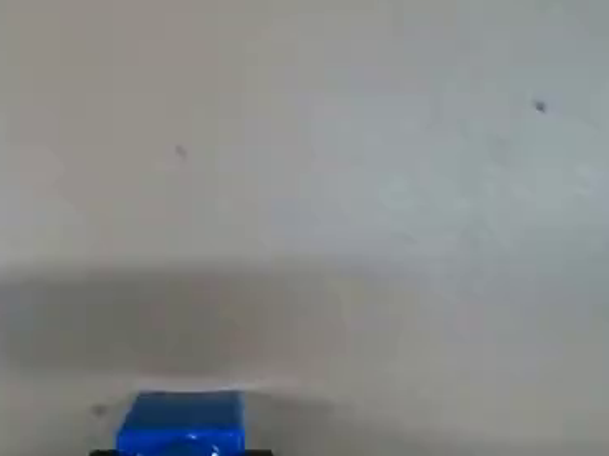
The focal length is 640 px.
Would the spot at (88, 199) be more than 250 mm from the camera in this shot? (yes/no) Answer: no
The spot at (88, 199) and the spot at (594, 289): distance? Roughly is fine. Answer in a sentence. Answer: The distance of the spot at (88, 199) from the spot at (594, 289) is about 149 mm.
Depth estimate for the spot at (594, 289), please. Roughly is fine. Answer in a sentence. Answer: From the viewpoint of this photo, the spot at (594, 289) is 193 mm away.
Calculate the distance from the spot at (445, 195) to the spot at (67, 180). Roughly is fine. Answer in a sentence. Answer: From the spot at (445, 195) to the spot at (67, 180) it is 112 mm.
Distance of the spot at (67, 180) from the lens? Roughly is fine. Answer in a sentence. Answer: Along the camera's viewing axis, the spot at (67, 180) is 186 mm out.
